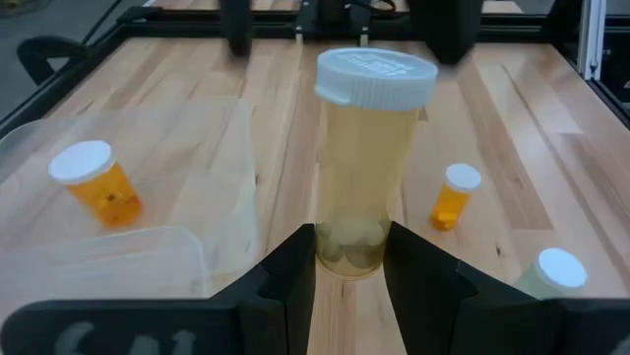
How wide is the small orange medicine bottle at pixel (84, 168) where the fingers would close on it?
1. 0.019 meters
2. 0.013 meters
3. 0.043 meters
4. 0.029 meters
3. 0.043 meters
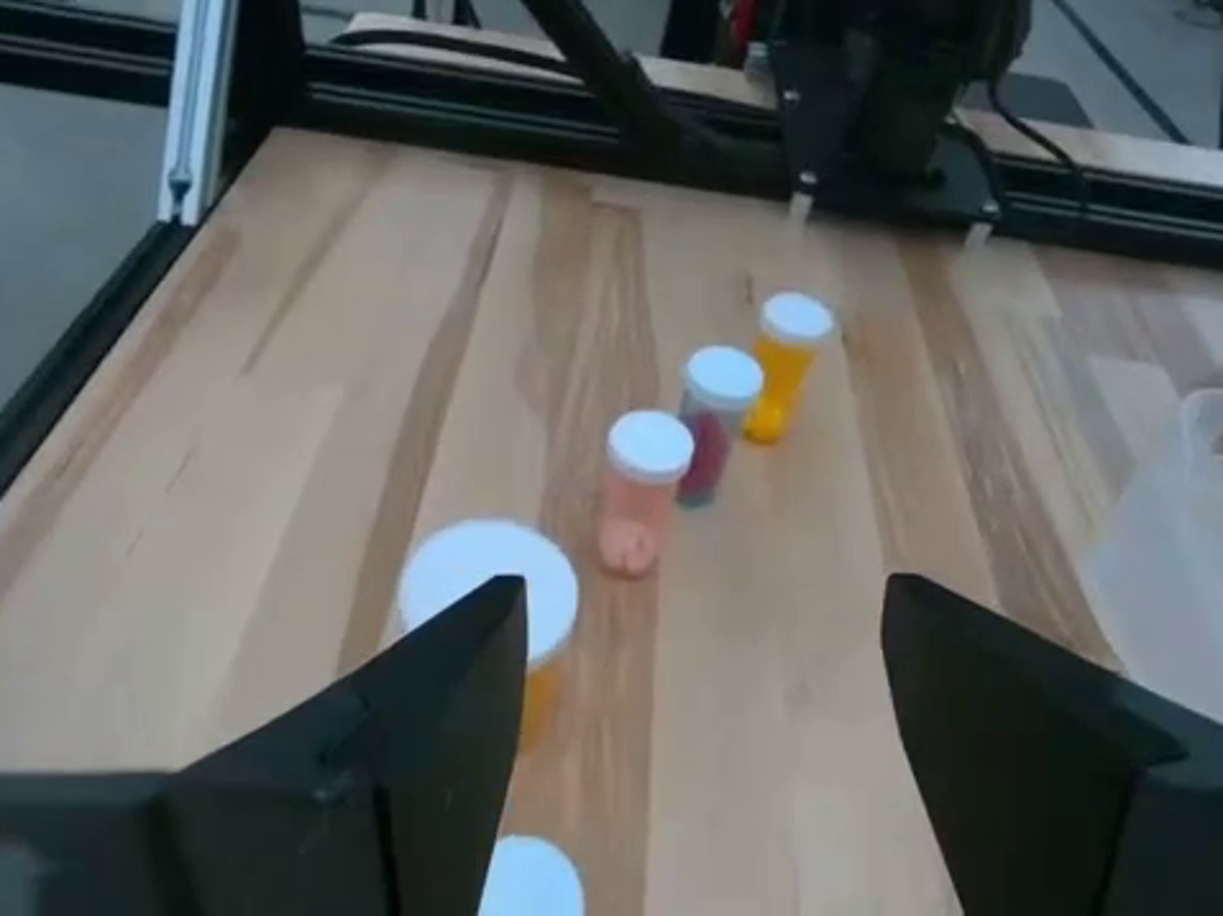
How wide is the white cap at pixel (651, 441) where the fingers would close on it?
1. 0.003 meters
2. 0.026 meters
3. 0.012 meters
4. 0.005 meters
2. 0.026 meters
